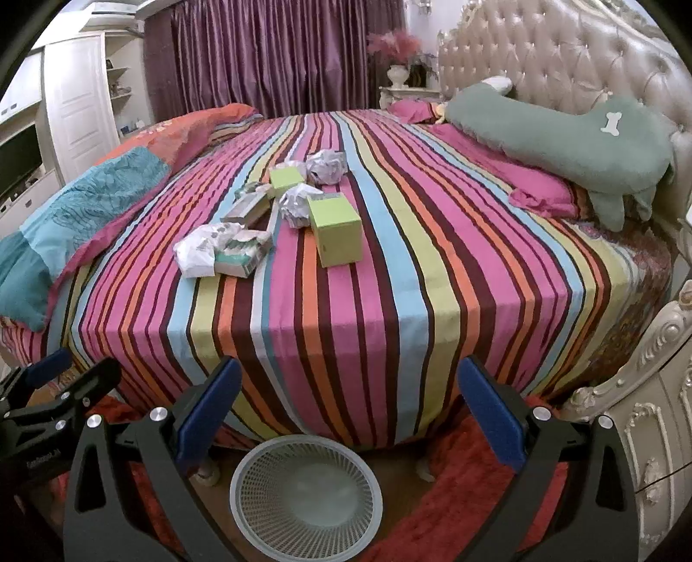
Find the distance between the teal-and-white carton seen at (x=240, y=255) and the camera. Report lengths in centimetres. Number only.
29.0

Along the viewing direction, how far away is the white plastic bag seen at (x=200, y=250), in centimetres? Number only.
28.3

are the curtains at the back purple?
Yes, purple.

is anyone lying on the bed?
No, nobody is on the bed.

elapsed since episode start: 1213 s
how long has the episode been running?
It's been running for 1213 s.

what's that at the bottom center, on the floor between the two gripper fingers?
It's a round, light-colored plastic basket with slotted sides.

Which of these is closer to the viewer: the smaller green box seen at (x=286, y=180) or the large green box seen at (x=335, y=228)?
large green box

